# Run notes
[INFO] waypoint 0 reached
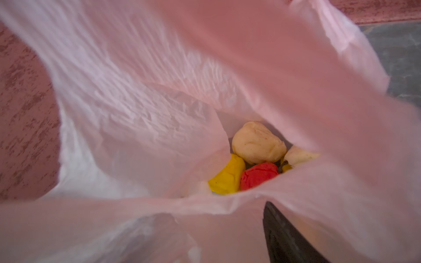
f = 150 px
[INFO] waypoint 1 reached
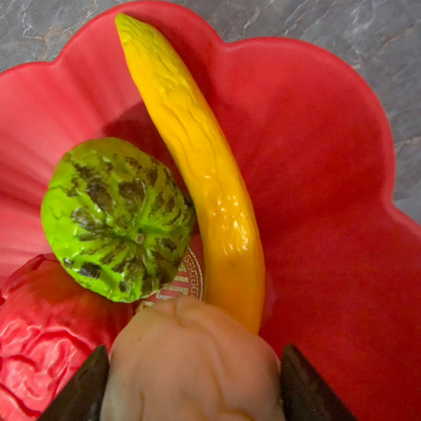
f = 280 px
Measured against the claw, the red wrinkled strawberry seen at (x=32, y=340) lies left.
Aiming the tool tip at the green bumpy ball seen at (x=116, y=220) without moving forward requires 26 mm to the left and 36 mm up.
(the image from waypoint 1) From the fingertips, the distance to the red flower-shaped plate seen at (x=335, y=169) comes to 91 mm.
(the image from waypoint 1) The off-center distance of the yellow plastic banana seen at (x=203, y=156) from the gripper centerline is 7 mm to the right.
